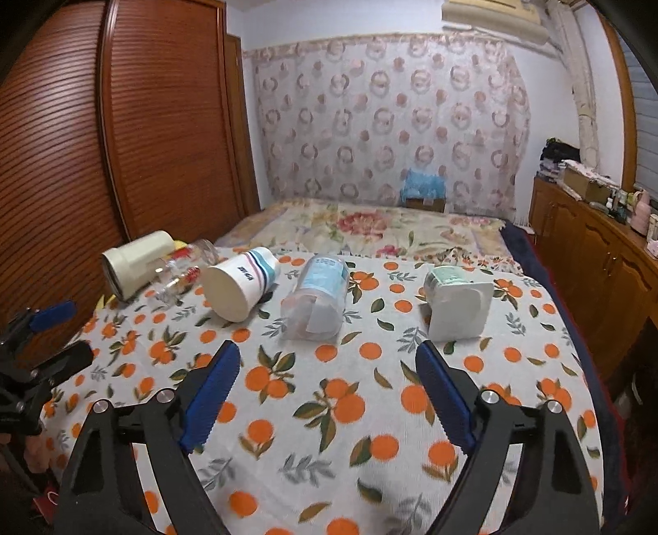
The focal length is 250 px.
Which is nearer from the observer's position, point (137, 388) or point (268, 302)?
point (137, 388)

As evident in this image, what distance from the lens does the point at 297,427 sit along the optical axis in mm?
168

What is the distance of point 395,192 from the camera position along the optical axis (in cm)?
198.0

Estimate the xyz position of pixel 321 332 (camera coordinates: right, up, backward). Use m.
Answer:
(-0.006, -0.054, -0.244)

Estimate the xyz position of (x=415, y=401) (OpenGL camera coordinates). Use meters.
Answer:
(0.071, -0.100, -0.178)

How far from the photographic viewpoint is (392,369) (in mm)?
208

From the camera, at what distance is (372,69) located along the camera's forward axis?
1464 millimetres

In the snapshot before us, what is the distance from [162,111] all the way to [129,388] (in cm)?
106.3

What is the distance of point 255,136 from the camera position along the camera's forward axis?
201.6 centimetres

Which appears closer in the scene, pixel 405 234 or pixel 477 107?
pixel 405 234

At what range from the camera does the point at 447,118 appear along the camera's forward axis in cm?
150.6

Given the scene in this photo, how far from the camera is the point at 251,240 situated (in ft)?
3.403

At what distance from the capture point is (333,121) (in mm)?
1798

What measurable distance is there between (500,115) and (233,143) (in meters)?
1.899

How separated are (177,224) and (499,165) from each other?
2161 mm

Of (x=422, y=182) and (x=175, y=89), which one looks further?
(x=422, y=182)

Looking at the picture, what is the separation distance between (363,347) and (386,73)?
209.2cm
